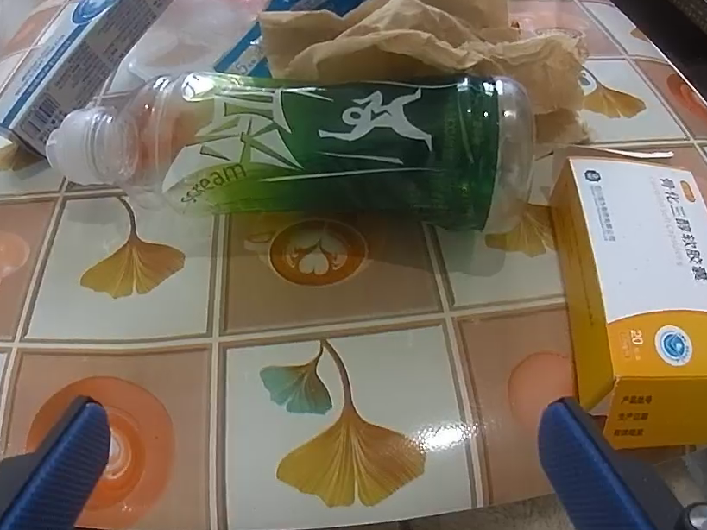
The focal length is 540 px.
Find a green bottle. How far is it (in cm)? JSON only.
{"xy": [439, 152], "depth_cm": 20.5}
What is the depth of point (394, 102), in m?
0.214
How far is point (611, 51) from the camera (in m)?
0.345
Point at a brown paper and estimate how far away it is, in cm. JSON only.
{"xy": [439, 23], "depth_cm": 22.1}
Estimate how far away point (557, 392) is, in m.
0.196
